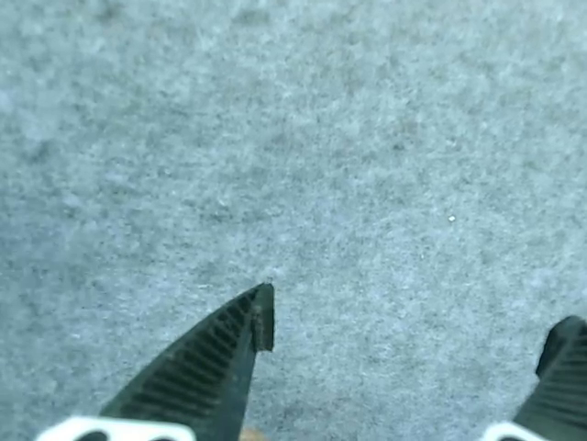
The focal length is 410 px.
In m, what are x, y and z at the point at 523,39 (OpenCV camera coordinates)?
(0.076, -0.063, 0.143)

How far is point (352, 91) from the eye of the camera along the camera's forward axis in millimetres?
140

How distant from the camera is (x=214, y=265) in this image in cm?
14.7

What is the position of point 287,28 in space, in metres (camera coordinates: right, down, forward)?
(-0.005, -0.062, 0.135)

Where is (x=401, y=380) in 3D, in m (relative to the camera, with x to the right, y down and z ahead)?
(0.038, 0.062, 0.162)

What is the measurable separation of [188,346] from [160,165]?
0.220 feet

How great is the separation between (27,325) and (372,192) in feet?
0.423

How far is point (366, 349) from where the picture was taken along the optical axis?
0.521 ft

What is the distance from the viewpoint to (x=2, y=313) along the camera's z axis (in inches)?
5.57

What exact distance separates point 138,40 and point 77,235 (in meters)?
0.067

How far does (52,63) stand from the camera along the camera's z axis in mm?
129

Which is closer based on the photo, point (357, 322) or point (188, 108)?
point (188, 108)

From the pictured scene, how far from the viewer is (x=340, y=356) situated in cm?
15.9

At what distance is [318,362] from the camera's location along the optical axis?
0.158 metres

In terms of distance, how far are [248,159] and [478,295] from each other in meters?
0.101

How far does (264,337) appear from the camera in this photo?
117mm

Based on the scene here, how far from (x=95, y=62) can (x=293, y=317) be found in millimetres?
108

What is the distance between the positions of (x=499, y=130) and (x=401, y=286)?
6.6cm

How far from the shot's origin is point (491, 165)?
0.150 m
